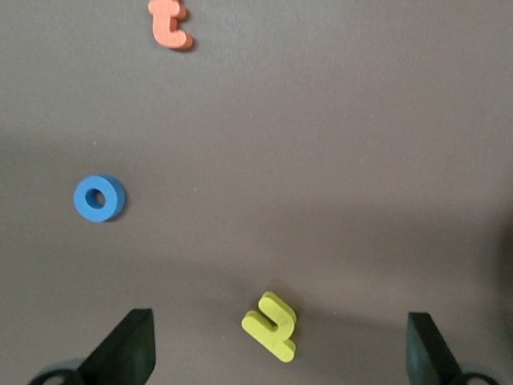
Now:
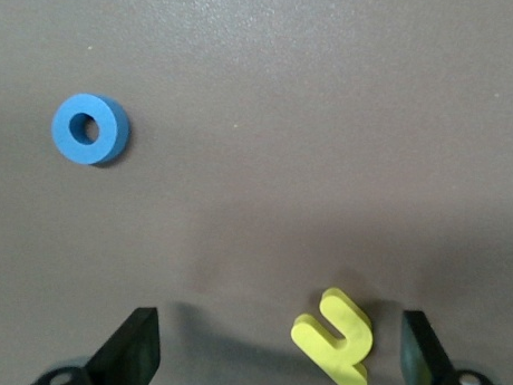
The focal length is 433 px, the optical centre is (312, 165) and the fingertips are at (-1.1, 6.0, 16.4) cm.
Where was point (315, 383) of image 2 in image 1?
[260, 356]
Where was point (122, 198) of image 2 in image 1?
[123, 241]
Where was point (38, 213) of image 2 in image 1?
[66, 255]
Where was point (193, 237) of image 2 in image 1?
[171, 264]
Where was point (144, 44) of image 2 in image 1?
[131, 139]
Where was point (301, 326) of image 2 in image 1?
[248, 318]
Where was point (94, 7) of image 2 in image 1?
[94, 117]
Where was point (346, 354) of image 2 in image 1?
[278, 335]
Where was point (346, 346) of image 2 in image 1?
[277, 330]
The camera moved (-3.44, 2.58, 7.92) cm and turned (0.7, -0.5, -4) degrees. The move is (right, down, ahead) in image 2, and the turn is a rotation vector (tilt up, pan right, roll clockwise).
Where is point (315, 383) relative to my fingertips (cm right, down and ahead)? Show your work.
Match in image 1: (260, 356)
Lens distortion: small
Corrected for the turn = (260, 356) rotated by (-0.7, 0.5, 4) degrees = (250, 358)
Disparity in x = 250 - 315 = -65 px
Pixels from centre = 250 - 312 = -62 px
Depth = (focal length * move right - pixels from centre * move ahead) / disparity = (433 * (-3.44) - (-62) * 7.92) / (-65) = (-1489.52 - (-491.04)) / (-65) = -998.48 / (-65) = 15.4 cm
Right of the camera = (x - centre x) * depth / focal length = (315 - 312) * 15.4 / 433 = 0.1 cm
Down from the camera = (y - centre y) * depth / focal length = (383 - 165) * 15.4 / 433 = 7.8 cm
From the fingertips = (right, down, depth) - fingertips = (0.1, 7.8, 15.4) - (-1.1, 6.0, 16.4) = (1.2, 1.8, -1.0) cm
Between the fingers? maybe
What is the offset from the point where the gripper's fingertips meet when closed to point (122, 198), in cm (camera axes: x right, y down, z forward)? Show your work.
Match in image 1: (123, 241)
Lens distortion: small
Corrected for the turn = (123, 241) rotated by (-0.7, 0.5, 4) degrees = (122, 233)
Disparity in y = 233 - 198 = 35 px
Pixels from centre = 233 - 165 = 68 px
Depth = (focal length * move down - pixels from centre * move ahead) / disparity = (433 * 2.58 - 68 * 7.92) / 35 = (1117.14 - 538.56) / 35 = 578.58 / 35 = 16.5 cm
Right of the camera = (x - centre x) * depth / focal length = (122 - 312) * 16.5 / 433 = -7.2 cm
Down from the camera = (y - centre y) * depth / focal length = (198 - 165) * 16.5 / 433 = 1.3 cm
From the fingertips = (right, down, depth) - fingertips = (-7.2, 1.3, 16.5) - (-1.1, 6.0, 16.4) = (-6.1, -4.7, 0.1) cm
Between the fingers? no
